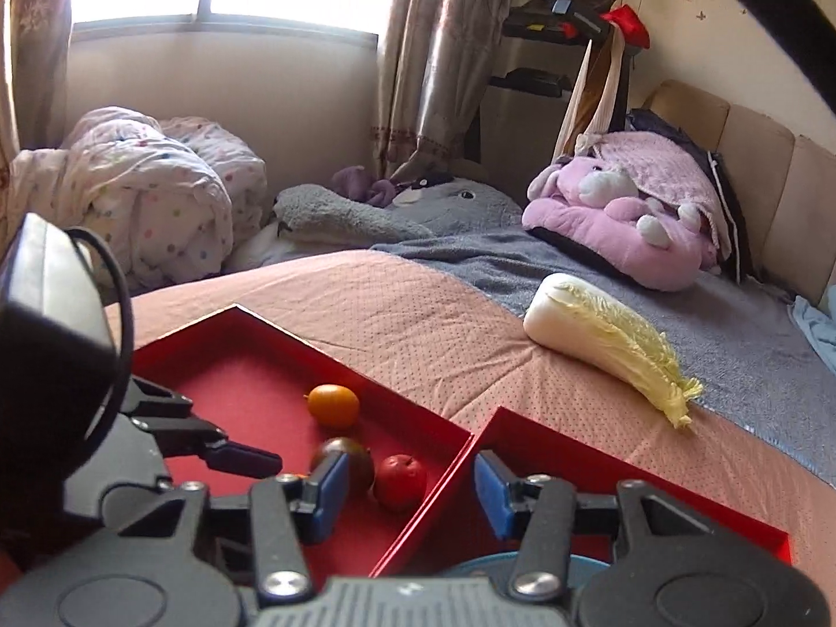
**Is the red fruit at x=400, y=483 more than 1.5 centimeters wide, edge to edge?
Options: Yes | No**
Yes

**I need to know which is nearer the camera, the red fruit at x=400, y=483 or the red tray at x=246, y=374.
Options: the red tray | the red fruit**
the red fruit

